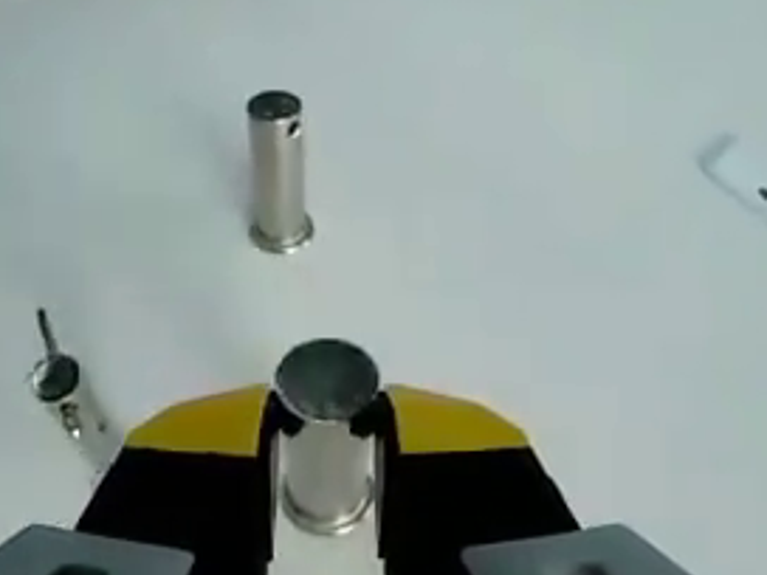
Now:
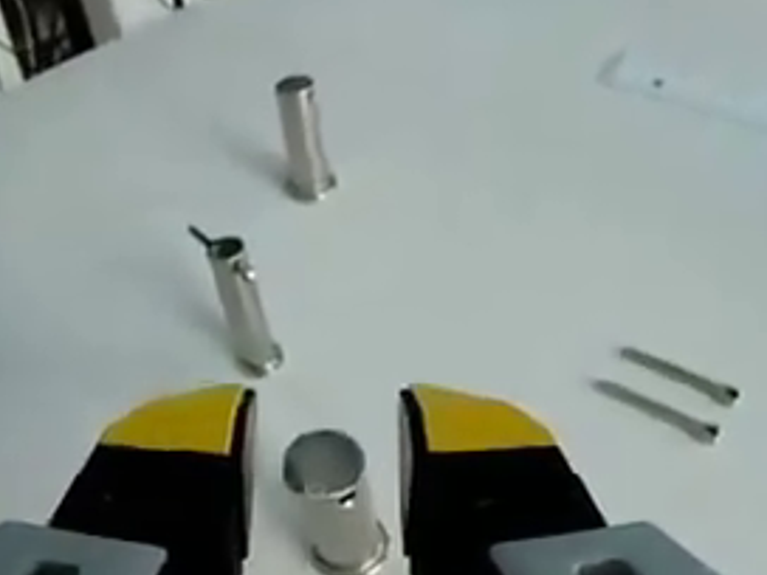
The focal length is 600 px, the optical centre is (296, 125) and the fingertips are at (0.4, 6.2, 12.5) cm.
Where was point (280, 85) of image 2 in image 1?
[257, 104]
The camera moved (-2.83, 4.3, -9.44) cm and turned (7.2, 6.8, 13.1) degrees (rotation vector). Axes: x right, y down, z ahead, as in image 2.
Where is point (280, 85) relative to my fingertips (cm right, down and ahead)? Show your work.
Same point in image 1: (257, 104)
Lens distortion: small
Without the rotation = (257, 104) rotated by (-7.2, -6.8, -13.1) degrees = (190, 197)
Shift in y = 197 - 85 = 112 px
Pixels from centre = 197 - 125 = 72 px
Depth = (focal length * move down - pixels from centre * move ahead) / shift = (600 * 4.3 - 72 * (-9.44)) / 112 = (2580 - (-679.68)) / 112 = 3259.68 / 112 = 29.1 cm
Right of the camera = (x - centre x) * depth / focal length = (280 - 296) * 29.1 / 600 = -0.8 cm
Down from the camera = (y - centre y) * depth / focal length = (85 - 125) * 29.1 / 600 = -1.9 cm
From the fingertips = (right, down, depth) - fingertips = (-0.8, -1.9, 29.1) - (0.4, 6.2, 12.5) = (-1.2, -8.1, 16.6) cm
Between the fingers? no
